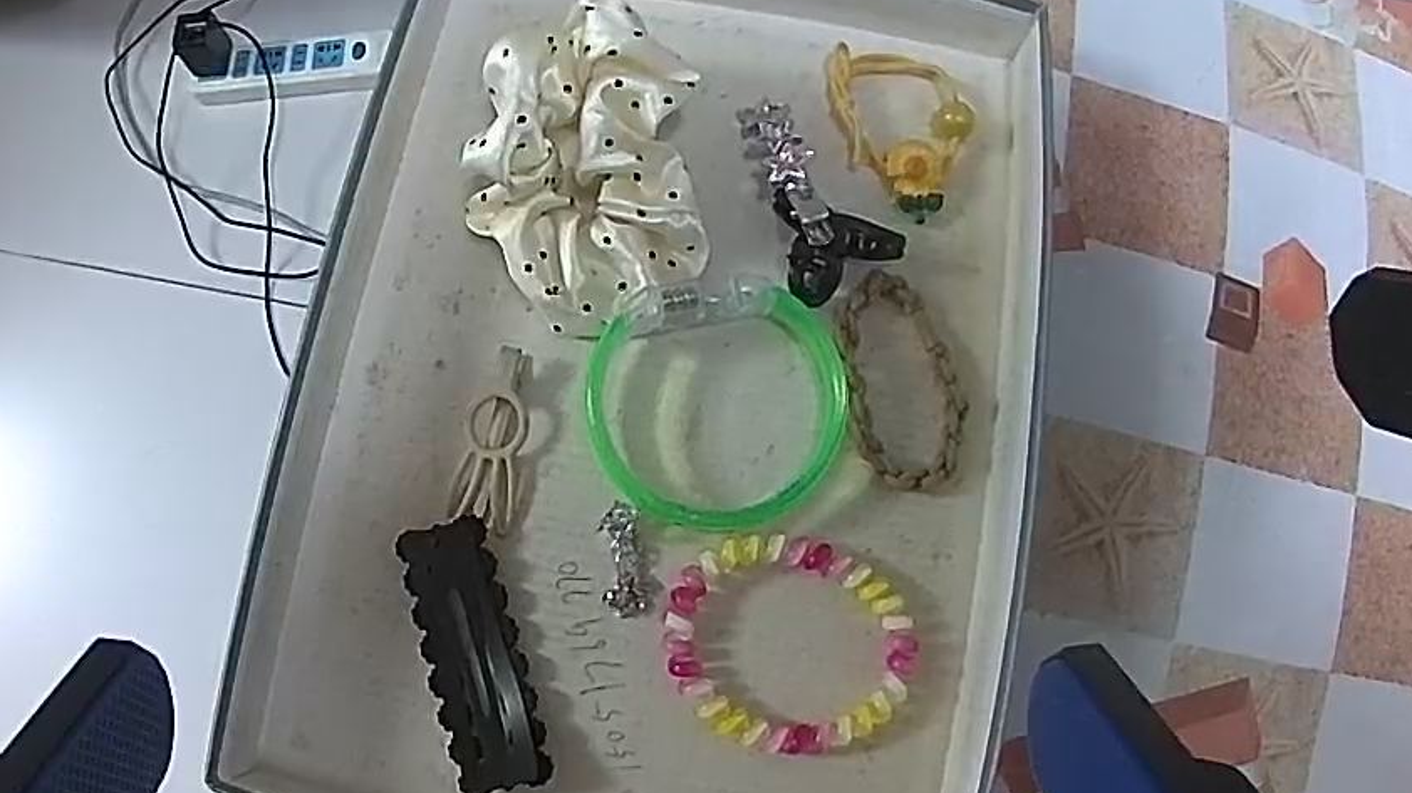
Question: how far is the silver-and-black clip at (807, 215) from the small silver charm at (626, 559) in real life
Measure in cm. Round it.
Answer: ~11 cm

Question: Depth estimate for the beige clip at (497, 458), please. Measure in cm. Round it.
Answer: It's about 30 cm away.

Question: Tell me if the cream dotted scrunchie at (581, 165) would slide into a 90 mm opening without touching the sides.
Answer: Yes

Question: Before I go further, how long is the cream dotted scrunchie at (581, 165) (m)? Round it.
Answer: It measures roughly 0.10 m.

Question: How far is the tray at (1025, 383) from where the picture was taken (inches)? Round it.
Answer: The camera is 11 in from the tray at (1025, 383).

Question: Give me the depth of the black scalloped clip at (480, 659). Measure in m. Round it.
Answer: 0.29 m.

